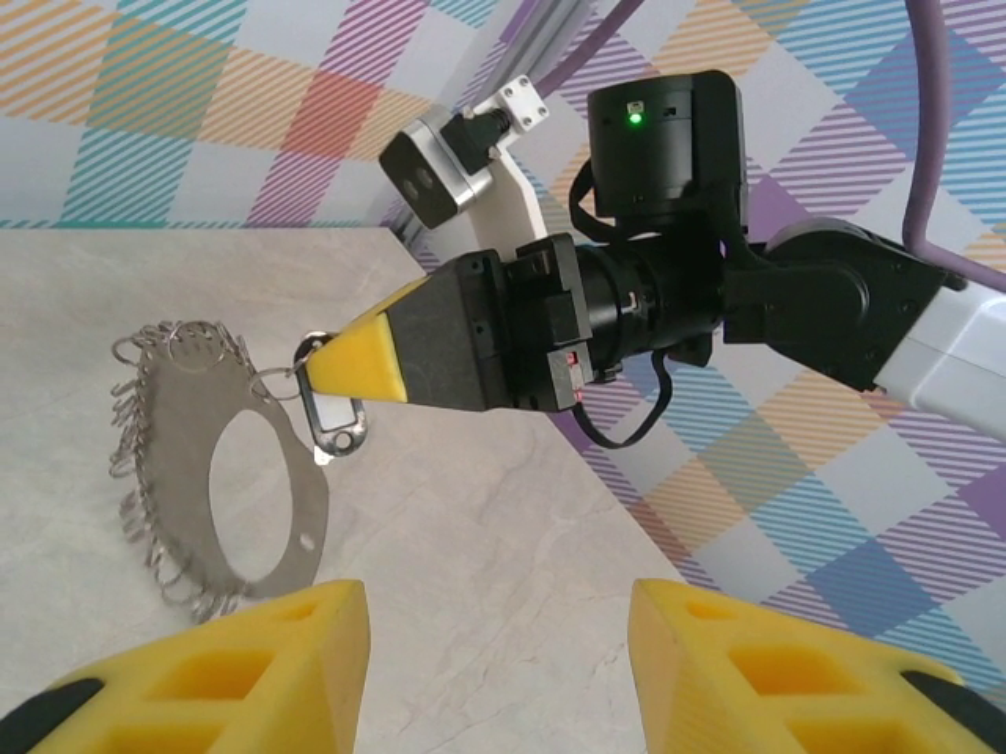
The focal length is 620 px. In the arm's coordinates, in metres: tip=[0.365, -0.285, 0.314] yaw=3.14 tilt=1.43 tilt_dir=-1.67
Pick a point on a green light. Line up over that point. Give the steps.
Green light: at (634, 117)
Where the gripper would land: below the image
Error right in the image ≈ 0.040 m
Error up in the image ≈ 0.231 m
Image right, in the arm's axes = (cos(yaw), sin(yaw)) = (cos(3.14), sin(3.14)) = (-1.000, 0.002)
Image up, in the arm's axes = (-sin(yaw), cos(yaw)) = (-0.002, -1.000)
Move = error right · image right + error up · image up = 0.040 · (-1.000, 0.002) + 0.231 · (-0.002, -1.000) = (-0.040, -0.231) m
Goal = tip + move = (0.365, -0.285) + (-0.040, -0.231) = (0.325, -0.516) m
Distance to move = √((-0.040)² + (-0.231)²) = 0.234 m
Already lined up (within 0.02 m)? 0.234 ≥ 0.02, so no
